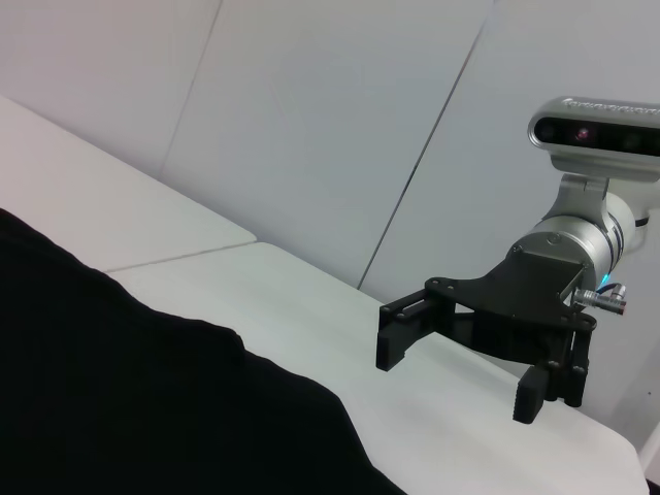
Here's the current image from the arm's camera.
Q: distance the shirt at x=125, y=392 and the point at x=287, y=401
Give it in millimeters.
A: It comes to 132 mm.
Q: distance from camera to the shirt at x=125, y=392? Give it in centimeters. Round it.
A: That's 45 cm.
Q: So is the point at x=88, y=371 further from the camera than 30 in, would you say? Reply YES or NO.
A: NO
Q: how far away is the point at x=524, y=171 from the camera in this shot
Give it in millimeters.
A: The depth is 865 mm.
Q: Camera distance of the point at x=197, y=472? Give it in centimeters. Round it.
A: The point at x=197, y=472 sits about 40 cm away.
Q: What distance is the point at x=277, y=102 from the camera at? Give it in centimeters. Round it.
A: Roughly 97 cm.
